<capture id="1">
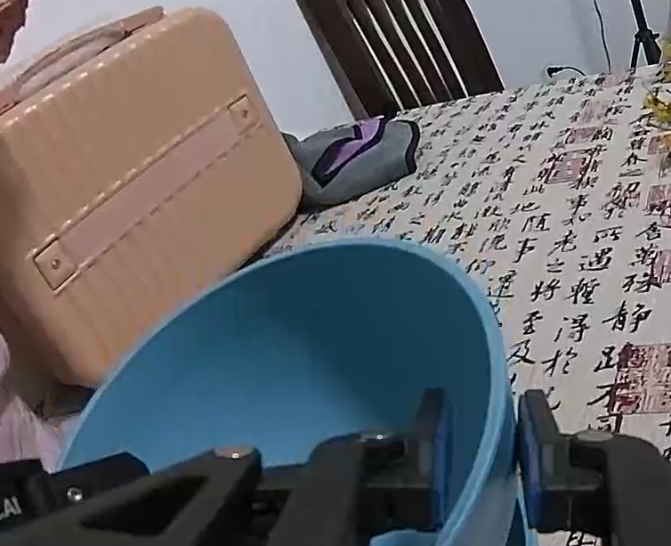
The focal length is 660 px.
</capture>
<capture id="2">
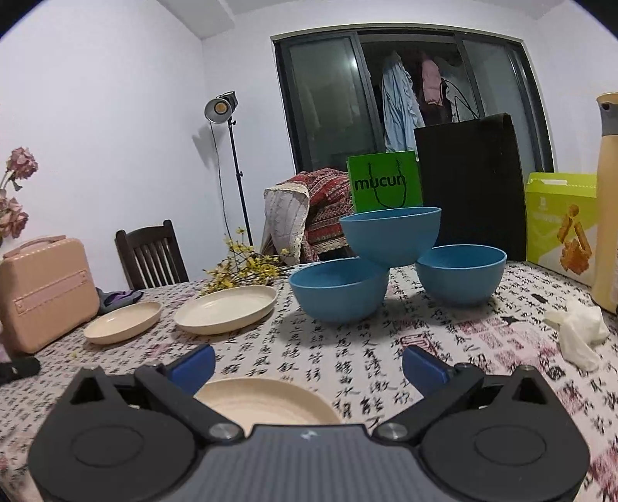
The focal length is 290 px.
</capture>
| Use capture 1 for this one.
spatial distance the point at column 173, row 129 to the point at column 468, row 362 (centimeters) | 44 |
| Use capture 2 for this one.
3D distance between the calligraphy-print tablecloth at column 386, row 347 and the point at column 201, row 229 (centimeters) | 164 |
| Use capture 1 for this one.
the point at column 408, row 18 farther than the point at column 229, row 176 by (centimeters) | 49 |
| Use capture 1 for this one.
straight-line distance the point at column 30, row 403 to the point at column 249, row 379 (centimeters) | 41 |
